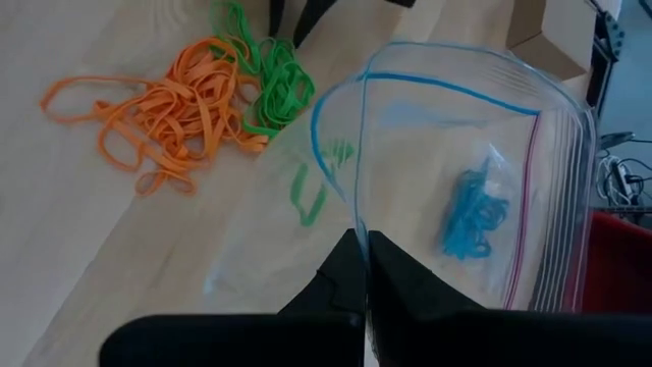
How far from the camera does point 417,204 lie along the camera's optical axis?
374 millimetres

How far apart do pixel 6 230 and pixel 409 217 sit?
339mm

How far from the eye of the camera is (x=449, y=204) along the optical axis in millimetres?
394

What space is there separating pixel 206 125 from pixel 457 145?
29.7cm

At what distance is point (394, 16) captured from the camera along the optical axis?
15.03 inches

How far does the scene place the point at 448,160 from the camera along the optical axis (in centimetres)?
40.0

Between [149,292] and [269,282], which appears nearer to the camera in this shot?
[149,292]

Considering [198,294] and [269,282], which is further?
[269,282]

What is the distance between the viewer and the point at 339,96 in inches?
13.44

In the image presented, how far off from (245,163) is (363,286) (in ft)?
0.795

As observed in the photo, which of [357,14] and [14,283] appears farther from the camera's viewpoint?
[357,14]

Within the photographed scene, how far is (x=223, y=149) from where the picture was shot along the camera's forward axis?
285 millimetres

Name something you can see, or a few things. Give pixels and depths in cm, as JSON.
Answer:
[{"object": "bag", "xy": [459, 194], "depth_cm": 39.8}]

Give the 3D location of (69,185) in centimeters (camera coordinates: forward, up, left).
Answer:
(23.7, -0.1, 18.9)

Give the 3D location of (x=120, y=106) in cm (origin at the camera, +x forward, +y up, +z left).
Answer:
(24.9, 5.9, 15.9)

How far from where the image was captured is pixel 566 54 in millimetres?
435

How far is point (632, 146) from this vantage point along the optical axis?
214.8 centimetres

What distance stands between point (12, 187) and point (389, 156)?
31.7 cm
